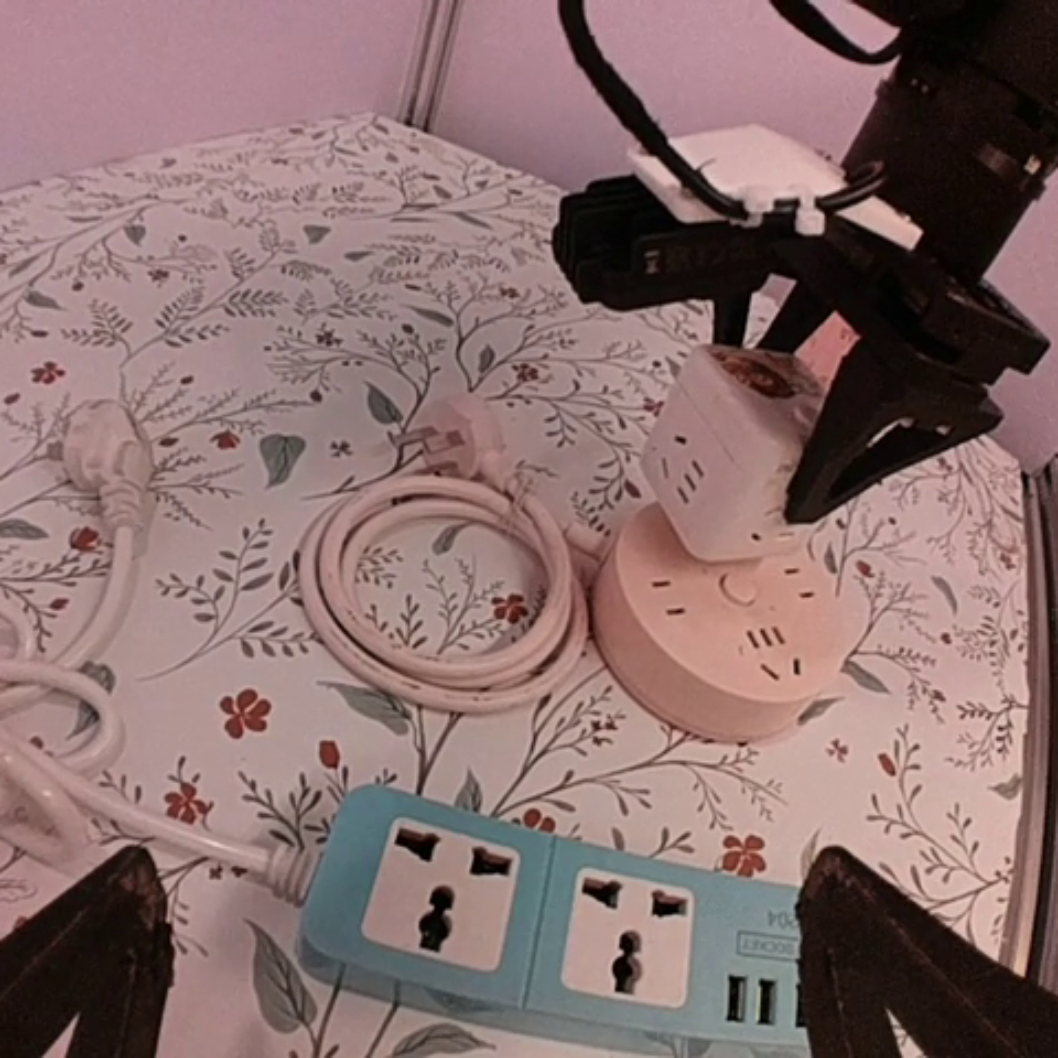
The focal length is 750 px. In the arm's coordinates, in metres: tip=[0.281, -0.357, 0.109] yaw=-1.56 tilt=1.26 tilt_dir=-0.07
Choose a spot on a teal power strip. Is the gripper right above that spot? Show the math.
Teal power strip: pixel (455, 913)
Where the gripper would land: (379, 1016)
Error right in the image ≈ 0.013 m
Error up in the image ≈ 0.023 m
Image right, in the arm's axes = (cos(yaw), sin(yaw)) = (cos(-1.56), sin(-1.56)) = (0.011, -1.000)
Image up, in the arm's axes = (-sin(yaw), cos(yaw)) = (1.000, 0.011)
Move = error right * image right + error up * image up = 0.013 * (0.011, -1.000) + 0.023 * (1.000, 0.011) = (0.023, -0.013) m
Target = tip + move = (0.281, -0.357) + (0.023, -0.013) = (0.304, -0.370) m
Length of the move = sqrt(0.023^2 + (-0.013)^2) = 0.026 m
Lined up (within 0.02 m)? 0.026 >= 0.02, so no
